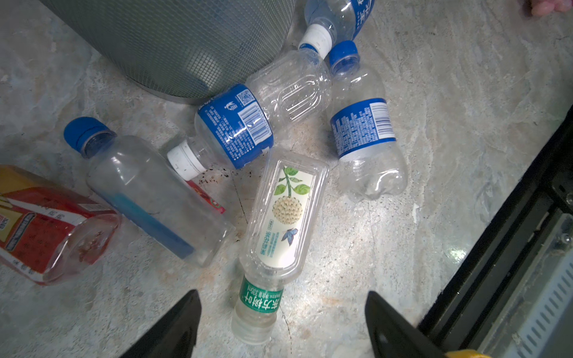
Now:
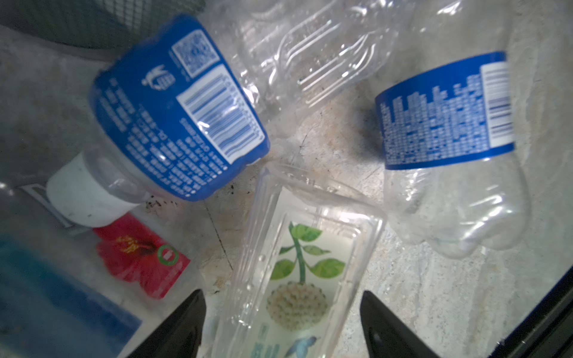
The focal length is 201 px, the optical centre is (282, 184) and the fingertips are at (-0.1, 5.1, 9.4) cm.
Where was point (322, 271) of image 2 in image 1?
[299, 190]
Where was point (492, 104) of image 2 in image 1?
[377, 120]
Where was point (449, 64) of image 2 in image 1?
[356, 103]
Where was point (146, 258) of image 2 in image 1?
[205, 200]
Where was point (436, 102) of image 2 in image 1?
[352, 120]
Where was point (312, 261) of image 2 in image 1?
[294, 185]
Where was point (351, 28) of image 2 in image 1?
[309, 88]
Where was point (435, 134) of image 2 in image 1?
[354, 134]
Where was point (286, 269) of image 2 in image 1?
[282, 189]
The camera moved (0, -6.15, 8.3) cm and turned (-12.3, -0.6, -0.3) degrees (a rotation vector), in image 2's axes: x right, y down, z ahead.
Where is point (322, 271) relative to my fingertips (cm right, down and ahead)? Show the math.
Same point in image 1: (299, 190)
Lens distortion: small
Without the rotation = (299, 190) rotated by (12.3, 0.6, 0.3) degrees = (302, 147)
Disparity in y = 147 - 271 = -124 px
Pixels from centre = 147 - 184 = -37 px
Depth = (focal length * move down - pixels from centre * move ahead) / disparity = (201 * (-6.15) - (-37) * 8.3) / (-124) = (-1236.15 - (-307.1)) / (-124) = -929.05 / (-124) = 7.5 cm
Right of the camera ~ 1.5 cm
Down from the camera ~ 3.0 cm
Offset = (right, down, depth) - fingertips = (1.5, 3.0, 7.5) - (-0.1, 5.1, 9.4) = (1.6, -2.1, -1.9) cm
If I closed now, would that point be between the fingertips? no
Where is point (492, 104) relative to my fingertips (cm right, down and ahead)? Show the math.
Same point in image 1: (377, 120)
Lens distortion: small
Without the rotation = (377, 120) rotated by (12.3, 0.6, 0.3) degrees = (390, 68)
Disparity in x = 390 - 492 = -102 px
Pixels from centre = 390 - 282 = 108 px
Depth = (focal length * move right - pixels from centre * move ahead) / disparity = (201 * 0 - 108 * 8.3) / (-102) = (0 - 896.4) / (-102) = -896.4 / (-102) = 8.8 cm
Right of the camera ~ 9.2 cm
Down from the camera ~ -3.3 cm
Offset = (right, down, depth) - fingertips = (9.2, -3.3, 8.8) - (-0.1, 5.1, 9.4) = (9.3, -8.4, -0.6) cm
If I closed now, would that point be between the fingertips? no
